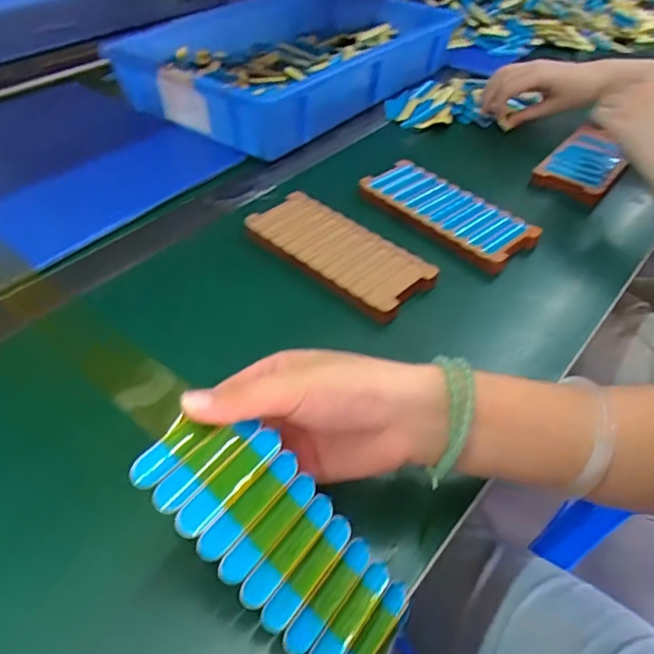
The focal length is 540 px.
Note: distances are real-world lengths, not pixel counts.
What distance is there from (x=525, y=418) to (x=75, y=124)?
2.285 ft

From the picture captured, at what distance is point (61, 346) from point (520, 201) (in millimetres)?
479

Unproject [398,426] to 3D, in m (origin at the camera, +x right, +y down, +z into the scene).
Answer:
(0.037, 0.052, 0.283)

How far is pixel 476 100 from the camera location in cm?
74.2

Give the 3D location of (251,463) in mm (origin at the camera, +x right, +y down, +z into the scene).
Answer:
(-37, 67, 268)

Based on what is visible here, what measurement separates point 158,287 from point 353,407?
0.292m

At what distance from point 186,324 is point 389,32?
65.0 cm

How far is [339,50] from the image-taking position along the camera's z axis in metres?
0.816

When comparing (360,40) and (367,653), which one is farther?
(360,40)

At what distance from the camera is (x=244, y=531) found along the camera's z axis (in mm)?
260

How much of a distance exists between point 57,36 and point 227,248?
1.106 metres

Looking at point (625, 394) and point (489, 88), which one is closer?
point (625, 394)

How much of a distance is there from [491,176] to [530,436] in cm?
54.1

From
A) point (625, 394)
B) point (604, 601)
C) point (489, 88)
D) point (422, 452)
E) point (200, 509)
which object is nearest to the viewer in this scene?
point (200, 509)

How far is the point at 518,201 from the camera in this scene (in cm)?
59.3

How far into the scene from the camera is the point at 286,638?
0.257 metres

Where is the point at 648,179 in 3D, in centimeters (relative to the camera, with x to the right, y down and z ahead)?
(34.5, -15.8, 58.3)

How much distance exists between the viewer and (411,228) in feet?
1.761

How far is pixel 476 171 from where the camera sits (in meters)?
0.762

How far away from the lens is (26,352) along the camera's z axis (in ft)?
1.434

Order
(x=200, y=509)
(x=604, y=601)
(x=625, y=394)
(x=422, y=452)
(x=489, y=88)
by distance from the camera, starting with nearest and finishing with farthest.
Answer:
(x=200, y=509) → (x=422, y=452) → (x=625, y=394) → (x=604, y=601) → (x=489, y=88)

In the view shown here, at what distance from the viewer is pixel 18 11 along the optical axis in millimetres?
1230

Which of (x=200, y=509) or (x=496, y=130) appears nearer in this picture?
(x=200, y=509)
